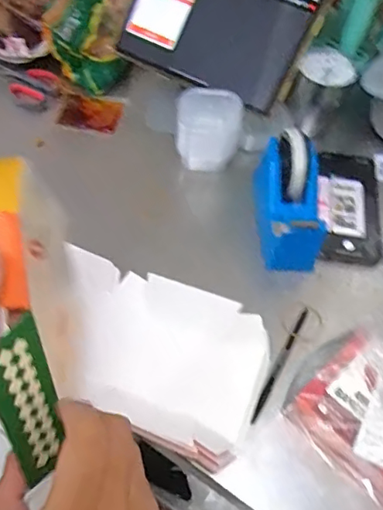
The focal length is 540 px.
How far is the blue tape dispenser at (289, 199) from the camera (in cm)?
64.0
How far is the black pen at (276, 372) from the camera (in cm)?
57.9
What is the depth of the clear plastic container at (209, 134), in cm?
70.8
